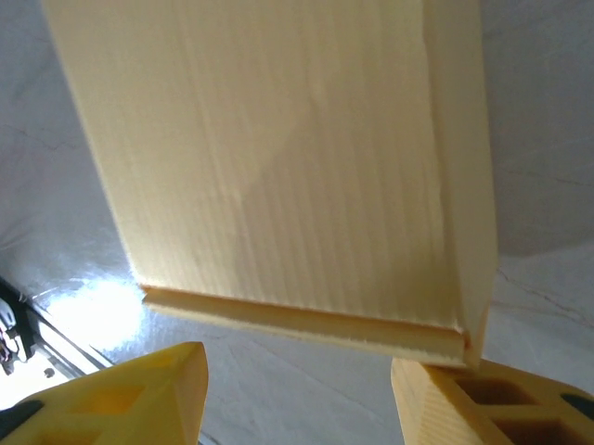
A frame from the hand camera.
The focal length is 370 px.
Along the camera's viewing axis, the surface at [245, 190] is 8.2 cm out.
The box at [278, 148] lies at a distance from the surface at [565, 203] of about 6.8 cm.
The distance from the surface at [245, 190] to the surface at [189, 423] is 5.3 cm.
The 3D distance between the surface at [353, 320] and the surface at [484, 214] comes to 3.8 cm.
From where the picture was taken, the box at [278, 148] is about 7.3 cm away.
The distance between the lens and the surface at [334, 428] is 15.3 cm.
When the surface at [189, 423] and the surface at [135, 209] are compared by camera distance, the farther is the surface at [135, 209].
